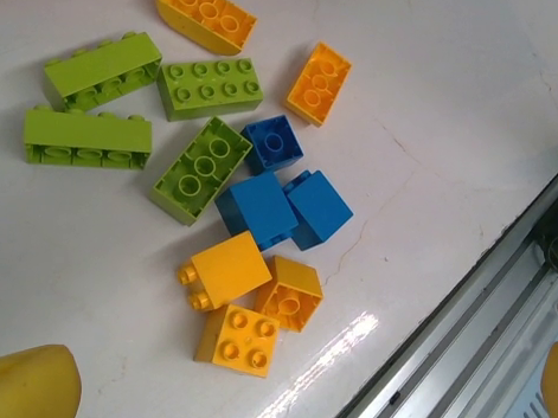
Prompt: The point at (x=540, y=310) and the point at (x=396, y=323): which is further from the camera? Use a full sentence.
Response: Measured from the camera, the farther of the point at (x=540, y=310) and the point at (x=396, y=323) is the point at (x=540, y=310).

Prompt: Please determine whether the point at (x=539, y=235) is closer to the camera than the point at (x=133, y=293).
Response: nope

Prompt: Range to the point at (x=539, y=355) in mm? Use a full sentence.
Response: The z-distance from the camera to the point at (x=539, y=355) is 385 mm.

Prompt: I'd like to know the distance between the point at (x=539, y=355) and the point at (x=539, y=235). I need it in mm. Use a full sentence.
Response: Going straight from the point at (x=539, y=355) to the point at (x=539, y=235) covers 108 mm.

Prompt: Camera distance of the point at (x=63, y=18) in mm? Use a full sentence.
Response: The camera's distance to the point at (x=63, y=18) comes out to 294 mm.

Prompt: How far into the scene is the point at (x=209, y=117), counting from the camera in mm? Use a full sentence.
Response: The distance between the lens and the point at (x=209, y=117) is 316 mm.

